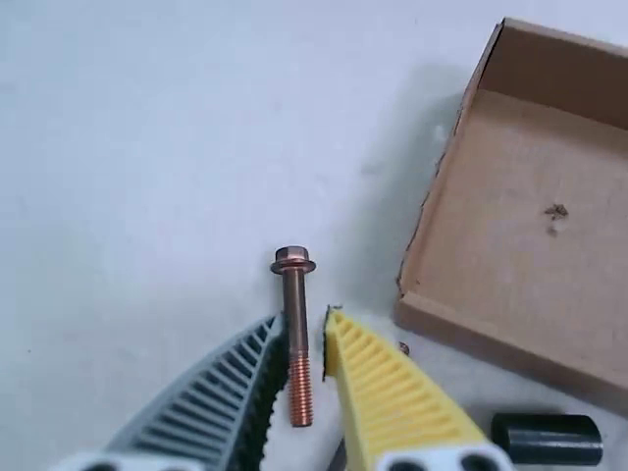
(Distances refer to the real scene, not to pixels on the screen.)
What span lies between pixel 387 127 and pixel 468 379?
0.132 metres

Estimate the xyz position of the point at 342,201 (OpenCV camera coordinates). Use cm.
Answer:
(1.4, -1.8, 22.1)

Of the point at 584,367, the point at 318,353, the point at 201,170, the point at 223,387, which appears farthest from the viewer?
the point at 201,170

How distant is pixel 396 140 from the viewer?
0.235 metres

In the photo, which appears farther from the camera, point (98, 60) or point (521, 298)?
point (98, 60)

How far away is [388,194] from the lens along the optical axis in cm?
22.2

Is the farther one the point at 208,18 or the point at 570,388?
the point at 208,18

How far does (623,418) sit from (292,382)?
0.445 ft

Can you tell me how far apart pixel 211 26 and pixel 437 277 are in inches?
7.89

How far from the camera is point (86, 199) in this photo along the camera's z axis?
22.4 cm

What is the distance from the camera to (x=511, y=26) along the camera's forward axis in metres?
0.207

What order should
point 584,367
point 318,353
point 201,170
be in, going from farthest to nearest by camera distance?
point 201,170, point 318,353, point 584,367

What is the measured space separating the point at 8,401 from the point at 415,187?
207 mm

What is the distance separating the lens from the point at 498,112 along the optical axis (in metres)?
0.237

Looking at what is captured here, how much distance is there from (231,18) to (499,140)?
17.5cm

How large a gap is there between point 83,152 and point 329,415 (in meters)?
0.182

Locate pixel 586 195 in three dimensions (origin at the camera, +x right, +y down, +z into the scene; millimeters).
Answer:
(132, -20, 217)

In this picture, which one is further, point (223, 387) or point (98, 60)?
point (98, 60)

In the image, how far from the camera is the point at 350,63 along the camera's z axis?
0.842 feet

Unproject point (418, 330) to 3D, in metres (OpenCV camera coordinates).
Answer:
(0.044, 0.040, 0.188)

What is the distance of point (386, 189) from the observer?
0.733 feet

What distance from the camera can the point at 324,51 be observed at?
261 millimetres

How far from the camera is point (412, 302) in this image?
6.35 inches
